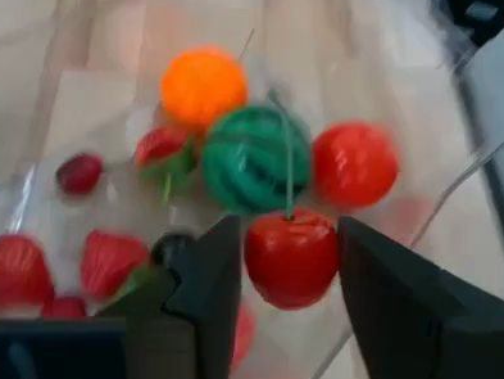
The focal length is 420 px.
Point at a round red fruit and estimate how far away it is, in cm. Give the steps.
Location: (354, 163)
Opposite edges: (355, 121), (355, 208)
Size in pixels = 208 - 121 = 87 px
Physical size ≈ 5.2 cm
Distance = focal length · physical size / size in pixels = 420 · 5.2 / 87 = 25.1 cm
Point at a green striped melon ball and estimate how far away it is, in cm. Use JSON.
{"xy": [252, 157], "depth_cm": 19.7}
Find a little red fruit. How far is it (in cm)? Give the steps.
Location: (290, 261)
Opposite edges: (279, 212), (308, 306)
Size in pixels = √((308 - 279)² + (306 - 212)²) = 98 px
Physical size ≈ 2.4 cm
Distance = focal length · physical size / size in pixels = 420 · 2.4 / 98 = 10.3 cm
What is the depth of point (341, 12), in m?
0.371
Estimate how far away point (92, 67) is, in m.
0.261
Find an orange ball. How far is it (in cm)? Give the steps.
Location: (204, 85)
Opposite edges: (163, 114), (237, 59)
Size in pixels = √((237 - 163)² + (114 - 59)²) = 92 px
Physical size ≈ 5.4 cm
Distance = focal length · physical size / size in pixels = 420 · 5.4 / 92 = 24.7 cm
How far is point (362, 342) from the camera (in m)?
0.087
